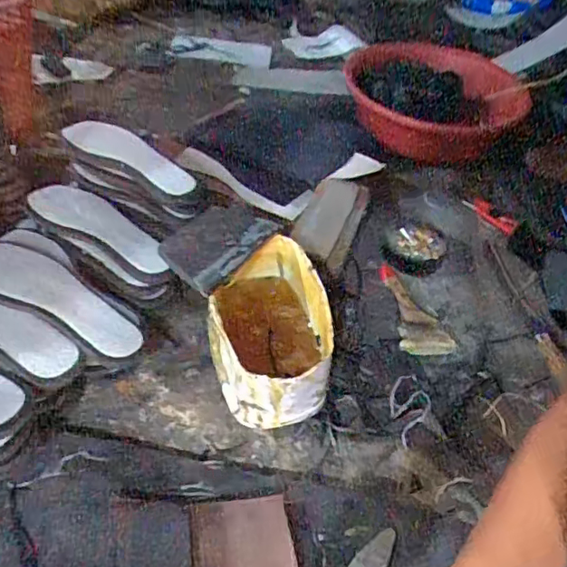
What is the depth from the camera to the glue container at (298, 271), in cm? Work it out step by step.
Edge pixels: (275, 234), (275, 428)
Actual size across the line of sight ≈ 22.4 cm
Size in the image = 428 - 234 = 194 px
Focal length ≈ 550 px
Distance = focal length · actual size / size in the image = 550 · 22.4 / 194 = 63.5 cm
